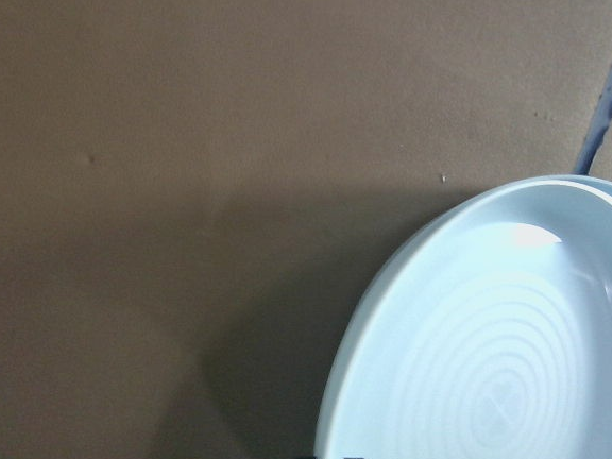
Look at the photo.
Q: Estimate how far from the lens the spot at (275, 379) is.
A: 20.5 cm.
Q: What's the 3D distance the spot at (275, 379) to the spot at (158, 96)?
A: 11.9 cm
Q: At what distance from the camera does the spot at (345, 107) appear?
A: I'd estimate 19.6 cm.
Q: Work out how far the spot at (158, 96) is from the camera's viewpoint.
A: The spot at (158, 96) sits about 17.7 cm away.
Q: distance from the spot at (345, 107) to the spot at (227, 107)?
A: 4.6 cm
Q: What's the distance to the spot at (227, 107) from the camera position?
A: I'd say 18.4 cm.
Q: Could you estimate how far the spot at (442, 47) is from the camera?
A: Maybe 20.3 cm.
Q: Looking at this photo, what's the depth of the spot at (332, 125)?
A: It's about 19.6 cm away.
